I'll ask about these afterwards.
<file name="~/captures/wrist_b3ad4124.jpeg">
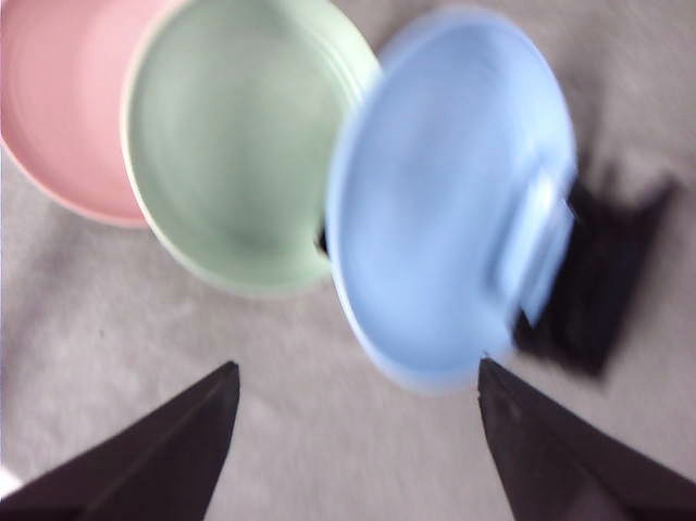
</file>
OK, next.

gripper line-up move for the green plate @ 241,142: Left by 78 mm / up by 26 mm.
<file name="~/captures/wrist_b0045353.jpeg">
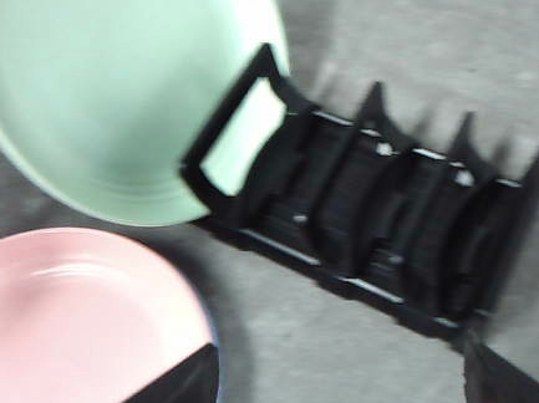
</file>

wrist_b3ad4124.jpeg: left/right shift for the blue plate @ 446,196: Right by 56 mm.
